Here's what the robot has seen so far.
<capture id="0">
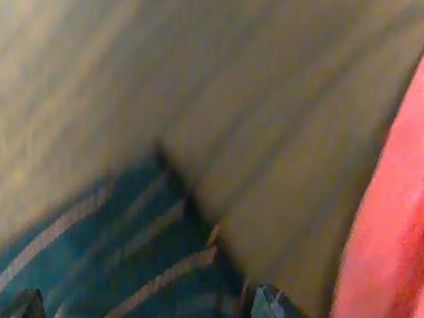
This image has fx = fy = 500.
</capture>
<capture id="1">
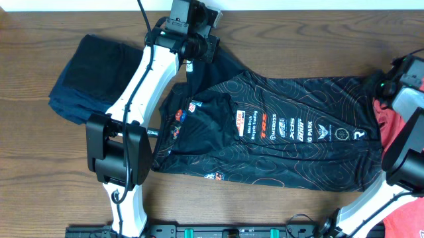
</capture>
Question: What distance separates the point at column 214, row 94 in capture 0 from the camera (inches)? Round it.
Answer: I'd estimate 5 in.

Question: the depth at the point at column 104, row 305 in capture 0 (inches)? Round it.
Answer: 5 in.

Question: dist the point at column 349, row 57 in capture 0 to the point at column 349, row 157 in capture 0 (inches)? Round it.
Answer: I get 1 in.

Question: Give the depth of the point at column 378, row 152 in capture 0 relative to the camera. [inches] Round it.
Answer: About 5 in.

